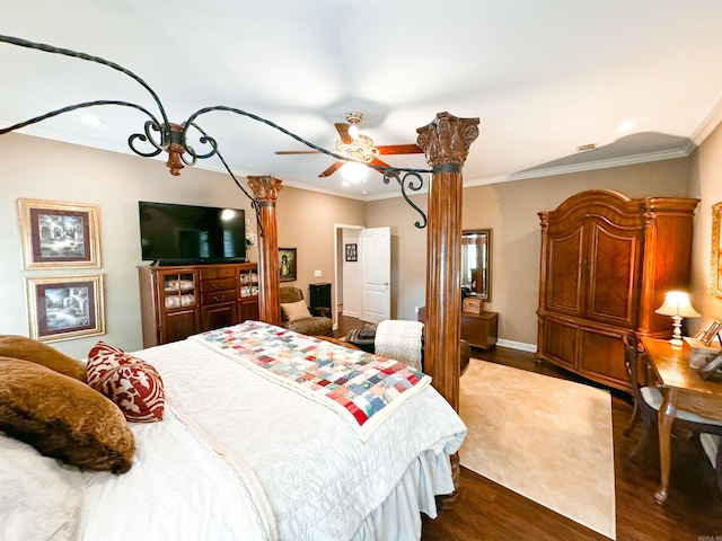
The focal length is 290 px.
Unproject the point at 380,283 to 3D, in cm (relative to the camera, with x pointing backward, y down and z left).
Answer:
(-597, 26, -40)

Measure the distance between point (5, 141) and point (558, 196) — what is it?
6.16 m

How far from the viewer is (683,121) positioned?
8.52 feet

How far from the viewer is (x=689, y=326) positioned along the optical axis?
9.66ft

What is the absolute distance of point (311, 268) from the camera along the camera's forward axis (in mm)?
5348

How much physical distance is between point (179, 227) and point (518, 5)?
3.74 metres

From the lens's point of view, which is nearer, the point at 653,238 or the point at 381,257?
the point at 653,238

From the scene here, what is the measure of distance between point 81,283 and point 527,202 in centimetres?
566

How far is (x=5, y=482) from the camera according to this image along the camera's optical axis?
0.65 m

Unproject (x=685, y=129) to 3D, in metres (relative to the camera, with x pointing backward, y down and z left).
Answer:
(-2.76, -1.32, -3.04)

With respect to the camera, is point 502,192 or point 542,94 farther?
point 502,192

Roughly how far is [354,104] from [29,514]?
2.54 meters

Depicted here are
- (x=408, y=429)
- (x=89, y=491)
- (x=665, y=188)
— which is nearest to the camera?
(x=89, y=491)

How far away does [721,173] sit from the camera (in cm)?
243

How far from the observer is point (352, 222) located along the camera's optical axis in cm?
617

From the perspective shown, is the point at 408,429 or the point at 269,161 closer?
the point at 408,429

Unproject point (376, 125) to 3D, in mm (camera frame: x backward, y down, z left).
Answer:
(-2676, -1317, -138)

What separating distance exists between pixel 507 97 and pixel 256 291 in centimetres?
354

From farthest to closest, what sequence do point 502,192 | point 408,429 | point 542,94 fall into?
point 502,192 > point 542,94 > point 408,429

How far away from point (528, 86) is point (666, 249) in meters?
2.26

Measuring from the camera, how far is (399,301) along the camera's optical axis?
604 centimetres

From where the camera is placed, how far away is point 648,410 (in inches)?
80.8

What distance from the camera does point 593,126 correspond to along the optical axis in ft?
8.91
